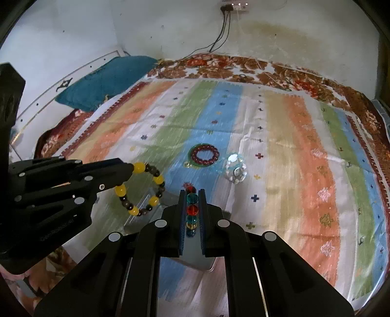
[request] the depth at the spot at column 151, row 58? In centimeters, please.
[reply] 87.0
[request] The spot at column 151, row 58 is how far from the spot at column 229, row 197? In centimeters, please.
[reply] 105.4
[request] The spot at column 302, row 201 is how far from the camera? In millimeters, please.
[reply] 252
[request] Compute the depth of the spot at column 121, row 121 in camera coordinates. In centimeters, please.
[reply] 51.6
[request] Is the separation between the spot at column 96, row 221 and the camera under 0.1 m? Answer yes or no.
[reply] No.
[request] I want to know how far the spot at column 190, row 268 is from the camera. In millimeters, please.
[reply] 198
